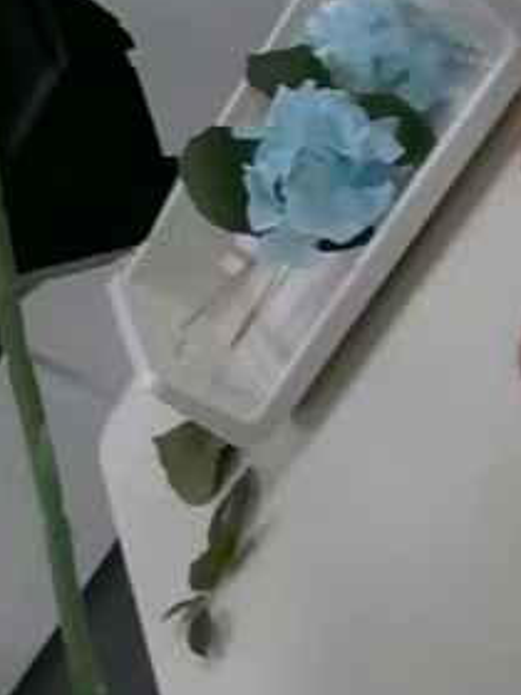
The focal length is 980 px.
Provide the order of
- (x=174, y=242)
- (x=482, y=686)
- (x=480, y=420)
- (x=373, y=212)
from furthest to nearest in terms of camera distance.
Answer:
1. (x=174, y=242)
2. (x=373, y=212)
3. (x=480, y=420)
4. (x=482, y=686)

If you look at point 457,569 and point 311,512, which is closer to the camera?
point 457,569

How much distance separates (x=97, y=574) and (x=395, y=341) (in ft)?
7.94

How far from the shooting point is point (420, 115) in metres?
0.77

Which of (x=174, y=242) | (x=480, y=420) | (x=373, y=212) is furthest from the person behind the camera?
(x=174, y=242)

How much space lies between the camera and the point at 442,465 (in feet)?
1.93

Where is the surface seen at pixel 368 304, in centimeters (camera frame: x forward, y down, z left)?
(76.1, -3.2, -8.3)

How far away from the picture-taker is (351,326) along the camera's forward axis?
76.6cm

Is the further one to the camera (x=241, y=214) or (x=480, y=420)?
(x=241, y=214)

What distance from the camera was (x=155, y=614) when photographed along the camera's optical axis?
81.0 cm

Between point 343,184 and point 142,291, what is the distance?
27.5cm

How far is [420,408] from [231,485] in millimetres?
227

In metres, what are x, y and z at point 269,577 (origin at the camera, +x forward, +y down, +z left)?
(0.691, 0.166, -0.006)

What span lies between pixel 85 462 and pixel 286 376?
1975 millimetres

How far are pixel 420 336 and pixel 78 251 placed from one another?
47.4 cm

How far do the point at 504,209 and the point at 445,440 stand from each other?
0.17 m

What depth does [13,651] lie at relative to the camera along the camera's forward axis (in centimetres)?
294.9

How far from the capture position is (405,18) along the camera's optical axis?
0.79 m

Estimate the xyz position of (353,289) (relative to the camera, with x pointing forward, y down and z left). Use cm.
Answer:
(71.2, -4.1, -6.7)

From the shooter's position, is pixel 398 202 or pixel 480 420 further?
pixel 398 202

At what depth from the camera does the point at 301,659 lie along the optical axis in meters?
0.61

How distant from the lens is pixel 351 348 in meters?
0.75

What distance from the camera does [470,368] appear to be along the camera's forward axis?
2.010ft
